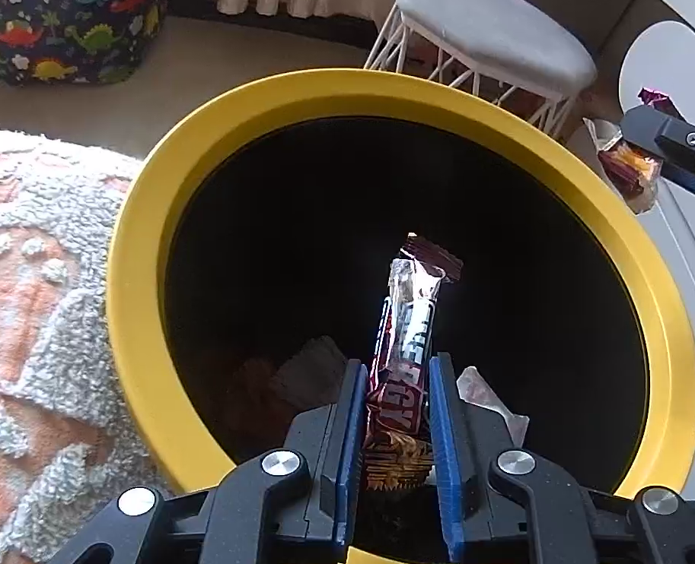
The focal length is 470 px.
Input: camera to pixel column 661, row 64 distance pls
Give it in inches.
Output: 18.7
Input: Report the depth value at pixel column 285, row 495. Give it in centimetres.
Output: 7.4
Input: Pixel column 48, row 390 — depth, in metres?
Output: 0.142
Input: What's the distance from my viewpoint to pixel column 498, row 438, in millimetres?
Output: 88
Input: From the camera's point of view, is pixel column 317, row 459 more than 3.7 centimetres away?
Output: Yes.
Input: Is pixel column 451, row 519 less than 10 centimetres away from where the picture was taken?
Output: Yes.
